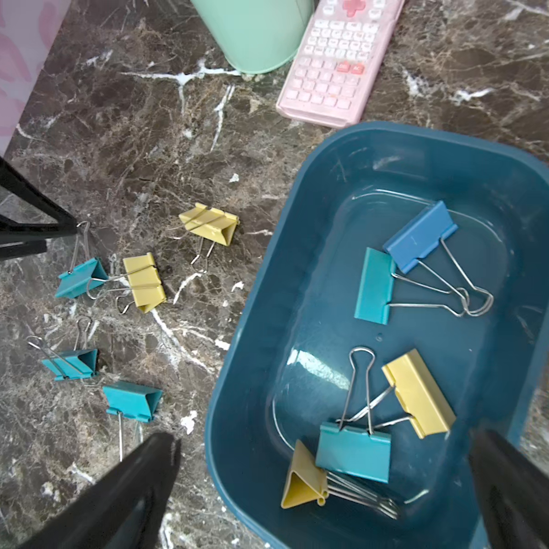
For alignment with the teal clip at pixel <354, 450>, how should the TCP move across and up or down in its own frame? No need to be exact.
Right: 0.02 metres, down: 0.11 metres.
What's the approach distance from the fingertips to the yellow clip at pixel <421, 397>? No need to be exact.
0.09 metres.
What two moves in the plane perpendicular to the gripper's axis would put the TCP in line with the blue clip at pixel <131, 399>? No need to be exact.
Left: 0.17 metres, down: 0.13 metres.
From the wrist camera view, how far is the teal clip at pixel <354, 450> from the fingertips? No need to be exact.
0.14 metres.
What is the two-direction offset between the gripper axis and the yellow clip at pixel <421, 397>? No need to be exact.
Right: 0.07 metres, down: 0.07 metres.
